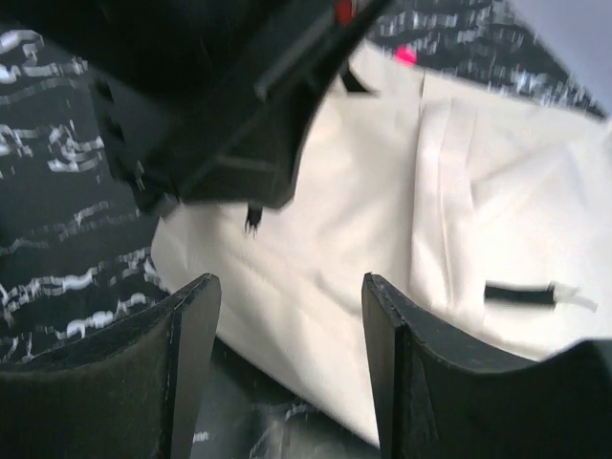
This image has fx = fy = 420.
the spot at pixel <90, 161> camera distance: 34.2 cm.
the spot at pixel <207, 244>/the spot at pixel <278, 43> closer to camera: The spot at pixel <278, 43>.
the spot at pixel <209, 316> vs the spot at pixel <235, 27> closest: The spot at pixel <235, 27>.
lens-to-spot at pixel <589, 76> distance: 55.4 cm.
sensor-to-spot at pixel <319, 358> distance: 20.8 cm.
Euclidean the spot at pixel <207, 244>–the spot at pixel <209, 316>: 10.0 cm.
